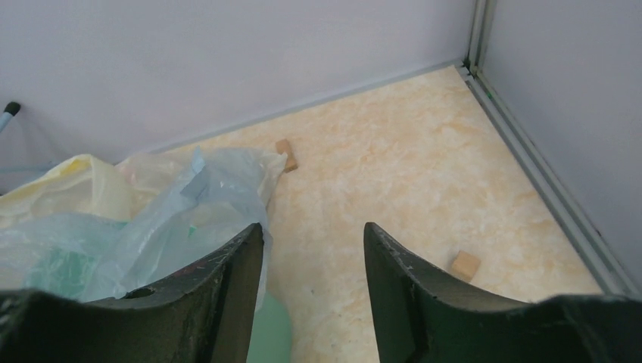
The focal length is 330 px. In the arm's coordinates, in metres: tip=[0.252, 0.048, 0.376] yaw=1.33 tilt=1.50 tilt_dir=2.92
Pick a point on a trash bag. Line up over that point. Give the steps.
Trash bag: pixel (88, 257)
Going straight down, the gripper lands at: (383, 354)
Offset right in the image: about -0.232 m
Offset up in the image: about 0.047 m
Image right, in the arm's axes = (cos(yaw), sin(yaw)) = (cos(1.33), sin(1.33)) = (0.238, 0.971)
Image up, in the arm's axes = (-sin(yaw), cos(yaw)) = (-0.971, 0.238)
Move = offset right * image right + offset up * image up = -0.232 * (0.238, 0.971) + 0.047 * (-0.971, 0.238) = (-0.101, -0.214) m
Target = tip + move = (0.252, 0.048) + (-0.101, -0.214) = (0.151, -0.166) m
Distance to move = sqrt((-0.101)^2 + (-0.214)^2) = 0.237 m
Lined up before moving (within 0.02 m)? 0.237 >= 0.02, so no
